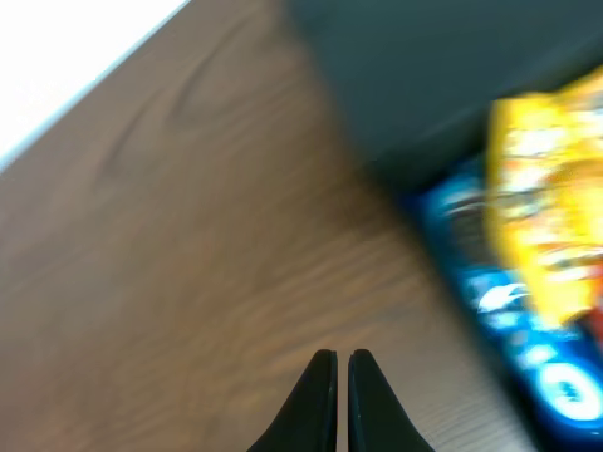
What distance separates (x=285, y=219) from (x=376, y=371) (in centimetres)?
23.7

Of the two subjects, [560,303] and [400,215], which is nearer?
[560,303]

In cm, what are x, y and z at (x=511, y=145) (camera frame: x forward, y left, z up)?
(19.0, -10.3, 4.0)

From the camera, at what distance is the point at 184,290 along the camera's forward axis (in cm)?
33.9

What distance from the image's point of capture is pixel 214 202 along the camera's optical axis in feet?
1.123

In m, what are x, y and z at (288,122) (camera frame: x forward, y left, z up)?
(0.327, 0.010, 0.082)

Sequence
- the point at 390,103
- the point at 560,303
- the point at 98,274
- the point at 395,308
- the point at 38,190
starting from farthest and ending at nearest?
the point at 38,190
the point at 98,274
the point at 395,308
the point at 390,103
the point at 560,303

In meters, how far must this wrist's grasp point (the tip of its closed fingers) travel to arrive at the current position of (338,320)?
0.191

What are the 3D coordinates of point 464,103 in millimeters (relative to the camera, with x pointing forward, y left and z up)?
(196, -81, 61)

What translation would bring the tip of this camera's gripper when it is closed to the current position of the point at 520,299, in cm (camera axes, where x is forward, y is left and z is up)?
(9.4, -9.9, -0.2)

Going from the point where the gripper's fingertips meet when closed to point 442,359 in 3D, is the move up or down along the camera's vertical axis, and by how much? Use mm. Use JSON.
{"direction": "down", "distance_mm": 51}

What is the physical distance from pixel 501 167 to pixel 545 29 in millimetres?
73

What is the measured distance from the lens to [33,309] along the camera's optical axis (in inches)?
15.93

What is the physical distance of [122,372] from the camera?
350 millimetres

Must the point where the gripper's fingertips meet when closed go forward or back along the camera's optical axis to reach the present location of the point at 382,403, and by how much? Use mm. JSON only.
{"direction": "back", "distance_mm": 29}

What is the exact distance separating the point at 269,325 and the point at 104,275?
16.9 cm

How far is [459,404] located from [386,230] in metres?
0.120

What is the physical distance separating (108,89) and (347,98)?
27.7 cm

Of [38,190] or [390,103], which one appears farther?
[38,190]

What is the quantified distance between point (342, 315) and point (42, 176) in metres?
0.345

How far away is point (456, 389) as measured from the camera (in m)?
0.243

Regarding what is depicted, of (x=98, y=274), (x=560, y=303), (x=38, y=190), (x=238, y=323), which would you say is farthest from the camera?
(x=38, y=190)

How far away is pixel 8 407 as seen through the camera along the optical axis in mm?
395

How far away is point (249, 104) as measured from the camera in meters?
0.346

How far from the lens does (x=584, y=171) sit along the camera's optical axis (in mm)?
178

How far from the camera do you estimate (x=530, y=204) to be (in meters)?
0.187

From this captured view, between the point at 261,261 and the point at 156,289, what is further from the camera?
the point at 156,289
